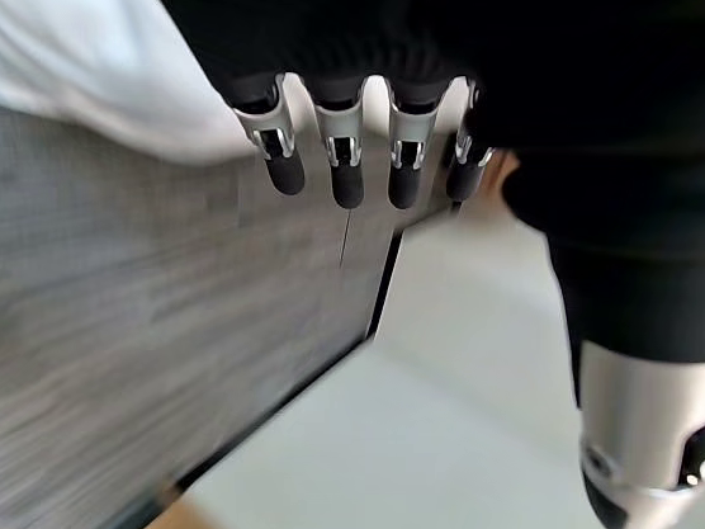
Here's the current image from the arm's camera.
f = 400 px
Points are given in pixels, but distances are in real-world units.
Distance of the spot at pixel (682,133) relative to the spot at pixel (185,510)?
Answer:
1281 mm.
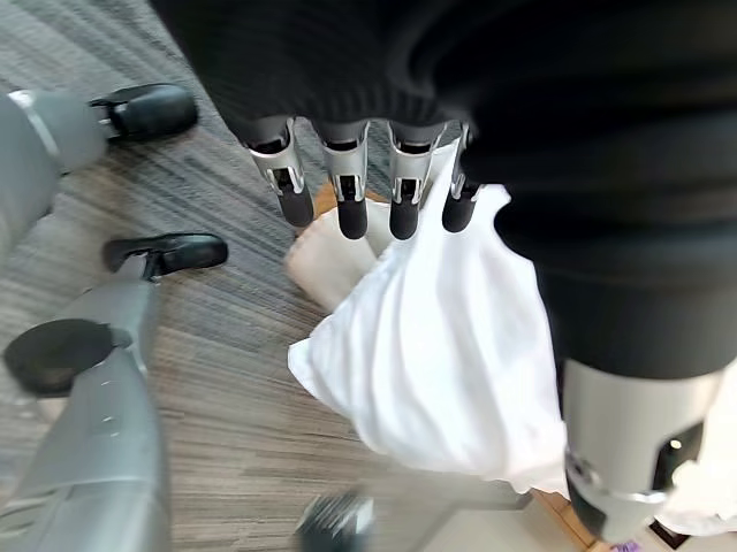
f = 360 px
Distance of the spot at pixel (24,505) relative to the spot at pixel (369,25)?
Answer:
300 mm.
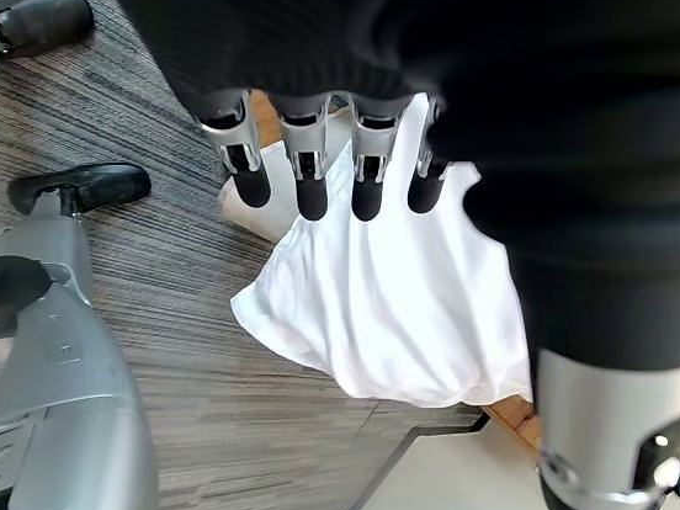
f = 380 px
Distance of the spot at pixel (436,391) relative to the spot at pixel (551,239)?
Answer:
291 mm.
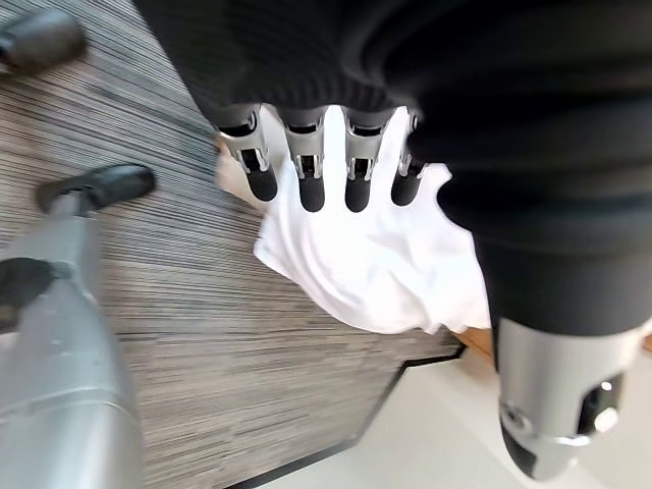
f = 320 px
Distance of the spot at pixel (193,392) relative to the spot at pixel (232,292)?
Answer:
331 mm.
